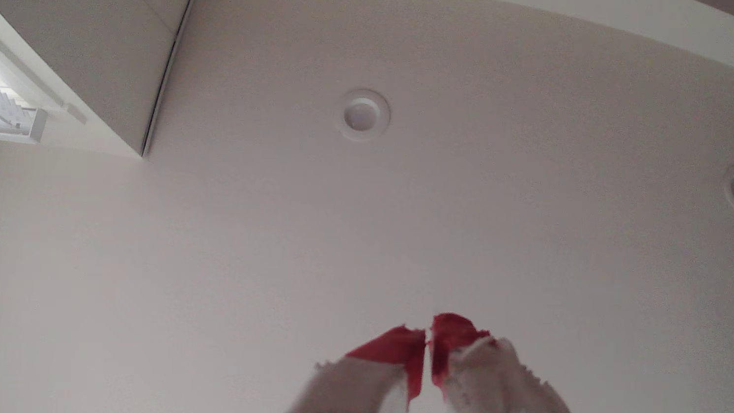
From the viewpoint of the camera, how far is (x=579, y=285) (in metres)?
1.856

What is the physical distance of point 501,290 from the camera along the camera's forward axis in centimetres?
186.2

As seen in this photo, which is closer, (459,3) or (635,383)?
(635,383)

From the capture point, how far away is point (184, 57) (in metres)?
2.063

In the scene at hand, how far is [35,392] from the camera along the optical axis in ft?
5.949

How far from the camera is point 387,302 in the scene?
186.3 centimetres

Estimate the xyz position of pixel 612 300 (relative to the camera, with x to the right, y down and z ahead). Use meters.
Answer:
(0.808, 0.309, 1.841)

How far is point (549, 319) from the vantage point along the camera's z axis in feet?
6.033

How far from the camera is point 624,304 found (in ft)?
6.027

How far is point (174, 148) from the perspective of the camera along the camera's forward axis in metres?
1.991

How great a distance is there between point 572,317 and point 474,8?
1.136 metres

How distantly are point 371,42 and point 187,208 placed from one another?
846 mm

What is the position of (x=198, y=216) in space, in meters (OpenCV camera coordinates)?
(-0.554, 0.031, 1.938)

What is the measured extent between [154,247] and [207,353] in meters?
0.398

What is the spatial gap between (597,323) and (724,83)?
1.127 m

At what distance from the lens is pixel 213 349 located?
184.1 cm

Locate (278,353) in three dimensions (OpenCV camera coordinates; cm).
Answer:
(-27.6, 45.8, 183.5)

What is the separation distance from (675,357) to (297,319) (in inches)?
50.77

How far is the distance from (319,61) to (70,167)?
1.001 metres
